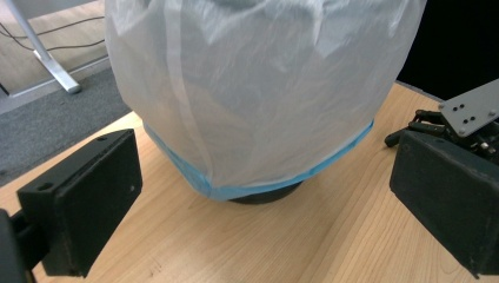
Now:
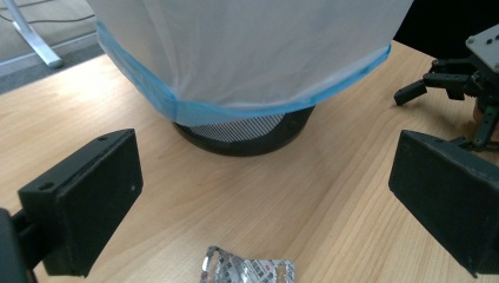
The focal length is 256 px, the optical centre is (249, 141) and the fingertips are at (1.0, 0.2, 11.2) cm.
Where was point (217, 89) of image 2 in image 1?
[241, 179]
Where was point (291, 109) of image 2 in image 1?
[295, 181]
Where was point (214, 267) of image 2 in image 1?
out of view
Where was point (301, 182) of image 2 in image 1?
[306, 225]
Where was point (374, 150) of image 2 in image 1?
[367, 192]
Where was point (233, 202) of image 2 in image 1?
[251, 245]
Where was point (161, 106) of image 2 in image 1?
[198, 188]
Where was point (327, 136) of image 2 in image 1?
[327, 181]
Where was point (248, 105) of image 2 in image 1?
[263, 184]
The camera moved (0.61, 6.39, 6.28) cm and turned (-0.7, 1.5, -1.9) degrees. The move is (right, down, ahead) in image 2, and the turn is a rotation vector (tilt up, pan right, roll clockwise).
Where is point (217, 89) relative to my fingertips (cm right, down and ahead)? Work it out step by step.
Match in image 1: (241, 179)
Lens distortion: small
Corrected for the turn = (241, 179) rotated by (0.7, -1.5, 1.9) degrees = (233, 175)
Disparity in y = 175 - 89 = 86 px
Pixels from centre = 175 - 141 = 34 px
Depth = (focal length * move down - pixels from centre * move ahead) / disparity = (256 * 6.39 - 34 * 6.28) / 86 = (1635.84 - 213.52) / 86 = 1422.32 / 86 = 16.5 cm
Right of the camera = (x - centre x) * depth / focal length = (217 - 249) * 16.5 / 256 = -2.1 cm
Down from the camera = (y - centre y) * depth / focal length = (89 - 141) * 16.5 / 256 = -3.4 cm
From the fingertips = (right, down, depth) - fingertips = (-2.1, -3.4, 16.5) - (1.0, 0.2, 11.2) = (-3.1, -3.6, 5.3) cm
Is that point where the fingertips would close? no
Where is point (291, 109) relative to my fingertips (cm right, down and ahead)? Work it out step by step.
Match in image 1: (295, 181)
Lens distortion: small
Corrected for the turn = (295, 181) rotated by (0.7, -1.5, 1.9) degrees = (287, 179)
Disparity in y = 179 - 109 = 70 px
Pixels from centre = 179 - 141 = 38 px
Depth = (focal length * move down - pixels from centre * move ahead) / disparity = (256 * 6.39 - 38 * 6.28) / 70 = (1635.84 - 238.64) / 70 = 1397.2 / 70 = 20.0 cm
Right of the camera = (x - centre x) * depth / focal length = (291 - 249) * 20.0 / 256 = 3.3 cm
Down from the camera = (y - centre y) * depth / focal length = (109 - 141) * 20.0 / 256 = -2.5 cm
From the fingertips = (right, down, depth) - fingertips = (3.3, -2.5, 20.0) - (1.0, 0.2, 11.2) = (2.3, -2.7, 8.8) cm
Is that point where the fingertips would close? no
